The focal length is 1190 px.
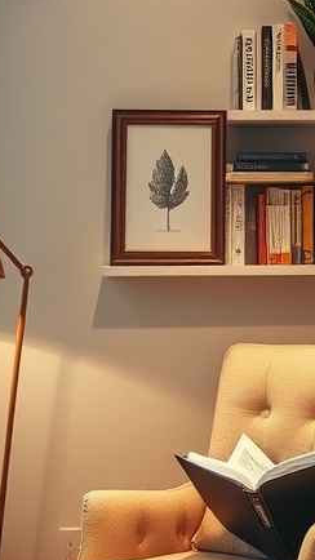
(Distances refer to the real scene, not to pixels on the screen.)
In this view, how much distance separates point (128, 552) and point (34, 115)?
4.33ft

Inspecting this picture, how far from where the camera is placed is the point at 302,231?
3492mm

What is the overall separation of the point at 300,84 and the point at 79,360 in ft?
3.46

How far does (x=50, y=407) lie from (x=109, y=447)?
8.3 inches

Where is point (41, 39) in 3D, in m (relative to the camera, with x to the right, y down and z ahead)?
(-0.34, -0.71, 3.57)

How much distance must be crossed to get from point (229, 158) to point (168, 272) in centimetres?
41

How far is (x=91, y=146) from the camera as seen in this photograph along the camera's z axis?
3.59 metres

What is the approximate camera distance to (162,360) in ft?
11.8

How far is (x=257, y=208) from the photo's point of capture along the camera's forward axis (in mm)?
3507

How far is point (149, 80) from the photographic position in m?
3.58

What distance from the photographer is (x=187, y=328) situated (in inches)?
142

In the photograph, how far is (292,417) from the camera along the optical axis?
3.27 m

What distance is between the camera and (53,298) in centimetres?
359

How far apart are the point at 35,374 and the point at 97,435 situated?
0.26 meters

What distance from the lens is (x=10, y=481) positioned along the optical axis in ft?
11.8

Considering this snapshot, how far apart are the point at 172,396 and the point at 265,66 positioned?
1020mm

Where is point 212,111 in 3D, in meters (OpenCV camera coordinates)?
(0.16, -0.50, 3.52)

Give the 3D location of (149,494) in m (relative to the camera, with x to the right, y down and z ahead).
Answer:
(-0.02, 0.57, 3.19)
